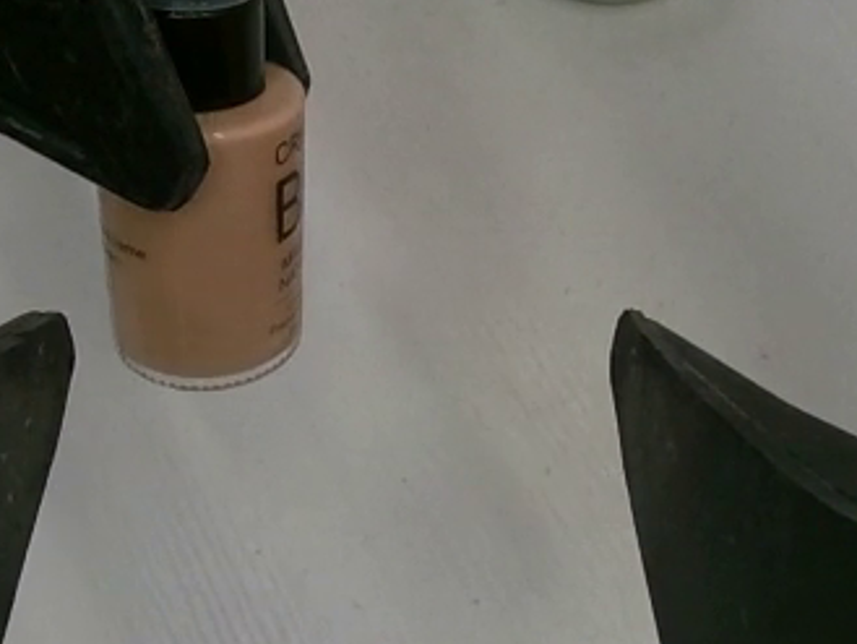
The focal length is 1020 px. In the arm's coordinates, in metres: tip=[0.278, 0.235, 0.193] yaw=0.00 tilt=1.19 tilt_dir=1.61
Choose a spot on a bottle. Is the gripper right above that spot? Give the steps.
Bottle: at (204, 277)
Spot straight below the gripper: (415, 447)
Error right in the image ~ -0.025 m
Error up in the image ~ 0.014 m
Image right, in the arm's axes = (cos(yaw), sin(yaw)) = (cos(0.00), sin(0.00)) = (1.000, 0.000)
Image up, in the arm's axes = (-sin(yaw), cos(yaw)) = (0.000, 1.000)
Move = error right * image right + error up * image up = -0.025 * (1.000, 0.000) + 0.014 * (0.000, 1.000) = (-0.025, 0.014) m
Goal = tip + move = (0.278, 0.235) + (-0.025, 0.014) = (0.253, 0.249) m
Length of the move = sqrt((-0.025)**2 + 0.014**2) = 0.029 m
Lined up (within 0.02 m)? 0.029 >= 0.02, so no
